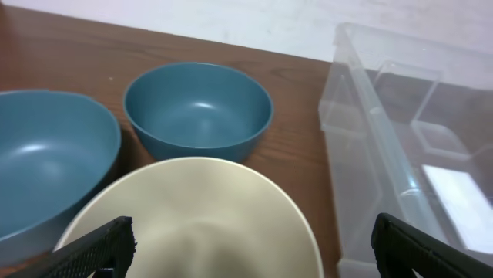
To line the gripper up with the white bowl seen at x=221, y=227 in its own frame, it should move 2.5 centimeters left and 11.1 centimeters down.
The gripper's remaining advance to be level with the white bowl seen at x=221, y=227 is 11.0 centimeters.
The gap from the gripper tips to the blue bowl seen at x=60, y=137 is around 28.6 centimeters.
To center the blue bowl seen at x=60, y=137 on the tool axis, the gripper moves 21.4 centimeters left and 5.0 centimeters down.
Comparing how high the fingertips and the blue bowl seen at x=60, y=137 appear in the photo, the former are lower.
